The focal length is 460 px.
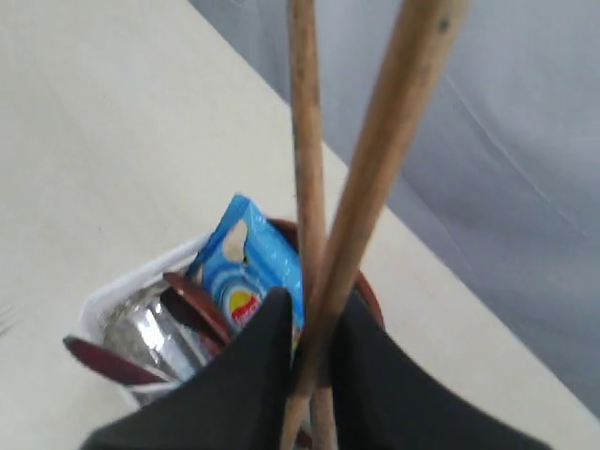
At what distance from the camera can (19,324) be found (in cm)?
33.6

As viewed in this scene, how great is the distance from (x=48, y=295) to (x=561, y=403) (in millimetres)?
485

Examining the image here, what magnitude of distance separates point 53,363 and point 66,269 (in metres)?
0.069

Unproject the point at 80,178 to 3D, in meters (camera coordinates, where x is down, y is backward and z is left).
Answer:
(-0.024, -0.393, 0.185)

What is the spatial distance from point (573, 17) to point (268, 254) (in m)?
0.527

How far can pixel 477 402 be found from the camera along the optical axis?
43.8 centimetres

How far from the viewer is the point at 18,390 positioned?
1.051 feet

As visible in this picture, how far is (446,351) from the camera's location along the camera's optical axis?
44.8 centimetres

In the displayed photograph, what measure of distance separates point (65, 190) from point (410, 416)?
0.385 metres

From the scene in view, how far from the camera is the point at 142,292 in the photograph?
1.033 ft

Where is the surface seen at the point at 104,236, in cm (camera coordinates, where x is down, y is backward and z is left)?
(2.5, -38.1, 15.9)

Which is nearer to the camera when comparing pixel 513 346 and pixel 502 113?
pixel 513 346

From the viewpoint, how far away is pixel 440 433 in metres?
0.058

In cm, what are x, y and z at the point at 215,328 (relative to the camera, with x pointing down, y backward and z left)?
(8.4, -31.8, 5.8)

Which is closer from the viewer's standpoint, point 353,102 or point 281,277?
point 281,277

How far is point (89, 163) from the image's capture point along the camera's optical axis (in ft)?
1.316

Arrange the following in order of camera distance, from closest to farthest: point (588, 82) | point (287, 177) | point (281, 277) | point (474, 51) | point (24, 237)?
point (281, 277) < point (24, 237) < point (287, 177) < point (588, 82) < point (474, 51)

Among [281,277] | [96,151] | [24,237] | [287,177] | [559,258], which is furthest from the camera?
[559,258]

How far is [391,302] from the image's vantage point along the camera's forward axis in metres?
0.448

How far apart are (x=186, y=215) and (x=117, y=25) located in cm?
21.4

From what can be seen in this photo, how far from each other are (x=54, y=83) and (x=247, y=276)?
0.267m

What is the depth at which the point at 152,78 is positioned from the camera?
45.8cm

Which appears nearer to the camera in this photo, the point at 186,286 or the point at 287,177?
the point at 186,286
